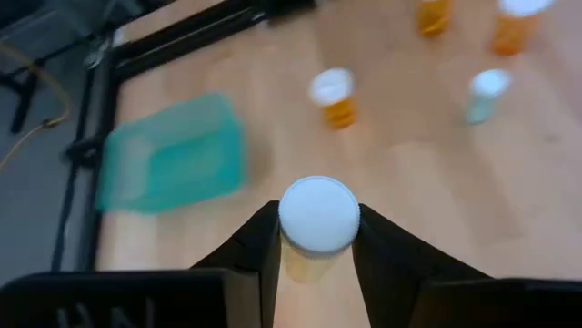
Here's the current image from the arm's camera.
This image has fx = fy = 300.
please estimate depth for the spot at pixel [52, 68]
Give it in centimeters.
260.8
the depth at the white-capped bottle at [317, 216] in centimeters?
9.0
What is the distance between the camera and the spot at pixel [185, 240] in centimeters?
38.5
